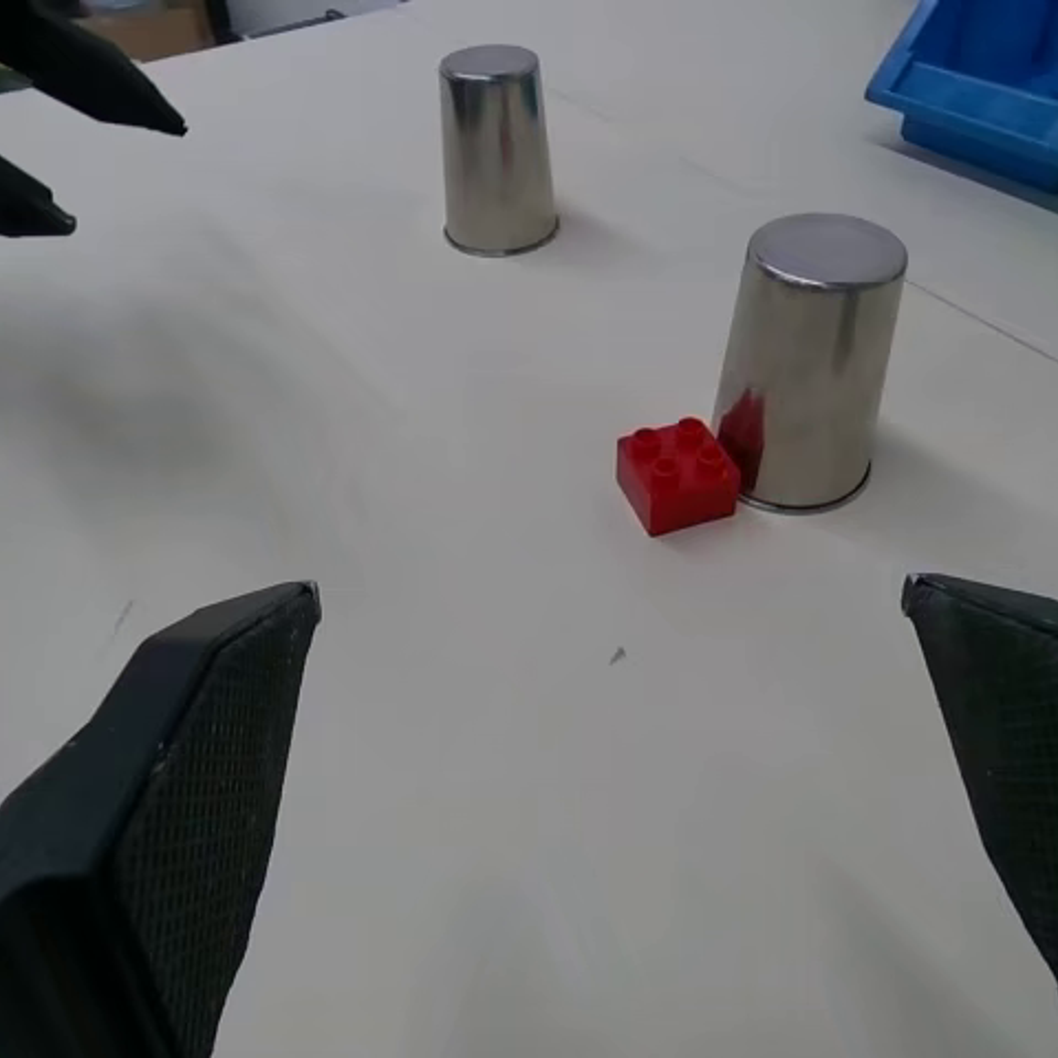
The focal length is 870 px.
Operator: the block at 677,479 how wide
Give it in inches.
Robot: 1.4
